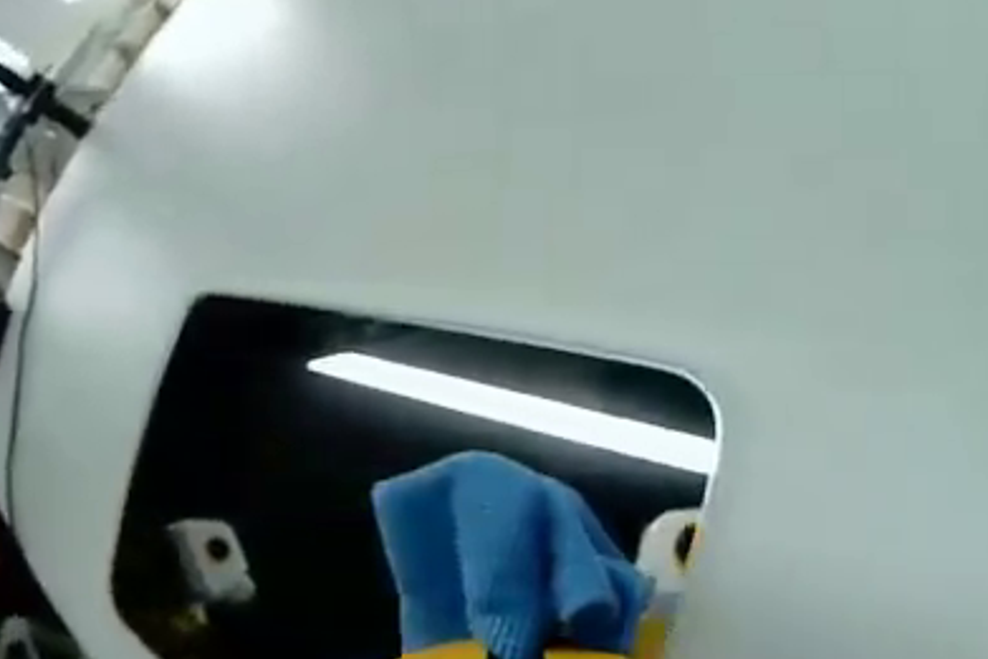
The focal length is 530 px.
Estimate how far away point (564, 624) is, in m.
0.10
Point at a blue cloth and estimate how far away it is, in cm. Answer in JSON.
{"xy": [504, 561], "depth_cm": 10.6}
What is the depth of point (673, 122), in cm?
15.7
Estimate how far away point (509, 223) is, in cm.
17.0
